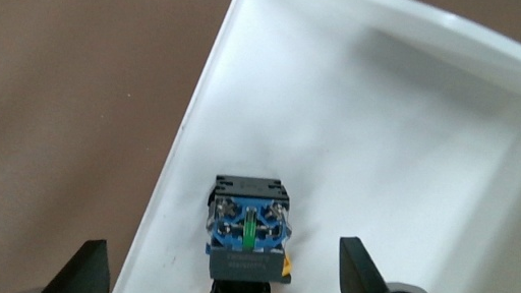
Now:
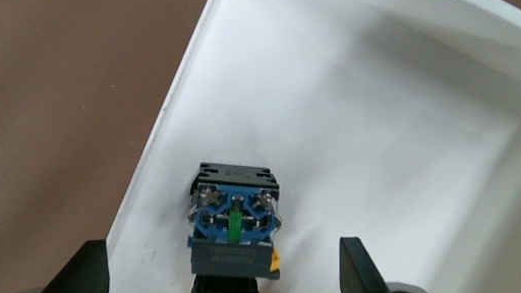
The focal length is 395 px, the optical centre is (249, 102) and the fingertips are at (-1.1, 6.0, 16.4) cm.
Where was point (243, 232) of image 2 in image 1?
[257, 240]
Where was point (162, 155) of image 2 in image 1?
[181, 168]
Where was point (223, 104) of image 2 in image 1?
[236, 121]
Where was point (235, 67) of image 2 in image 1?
[247, 87]
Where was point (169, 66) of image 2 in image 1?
[183, 76]
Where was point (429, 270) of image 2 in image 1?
[433, 271]
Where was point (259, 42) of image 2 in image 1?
[270, 63]
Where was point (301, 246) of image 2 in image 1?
[311, 251]
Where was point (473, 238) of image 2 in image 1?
[475, 240]
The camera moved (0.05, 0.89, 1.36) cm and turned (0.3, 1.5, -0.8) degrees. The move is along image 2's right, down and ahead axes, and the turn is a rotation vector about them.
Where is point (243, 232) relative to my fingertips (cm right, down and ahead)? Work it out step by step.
Match in image 1: (257, 240)
Lens distortion: small
With the camera's turn undone = (257, 240) rotated by (-0.3, -1.5, 0.8) degrees = (245, 242)
Disparity in y = 242 − 232 = 10 px
Pixels from centre = 242 − 102 = 140 px
Depth = (focal length × move down − pixels from centre × move ahead) ÷ disparity = (395 × 0.89 − 140 × 1.36) ÷ 10 = (351.55 − 190.4) ÷ 10 = 161.15 ÷ 10 = 16.1 cm
Right of the camera = (x − centre x) × depth ÷ focal length = (243 − 249) × 16.1 ÷ 395 = -0.2 cm
Down from the camera = (y − centre y) × depth ÷ focal length = (232 − 102) × 16.1 ÷ 395 = 5.3 cm
Offset = (right, down, depth) − fingertips = (-0.2, 5.3, 16.1) − (-1.1, 6.0, 16.4) = (0.9, -0.7, -0.3) cm
Between the fingers? yes
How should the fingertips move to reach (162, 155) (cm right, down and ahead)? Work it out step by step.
Match in image 1: (181, 168)
Lens distortion: small, but there's too little parallax to triangulate reliably
Estimated depth ≈ 17.2 cm
Right of the camera = (x − centre x) × depth ÷ focal length = (162 − 249) × 17.2 ÷ 395 = -3.8 cm
Down from the camera = (y − centre y) × depth ÷ focal length = (155 − 102) × 17.2 ÷ 395 = 2.3 cm
Offset = (right, down, depth) − fingertips = (-3.8, 2.3, 17.2) − (-1.1, 6.0, 16.4) = (-2.7, -3.7, 0.8) cm
Between the fingers? no
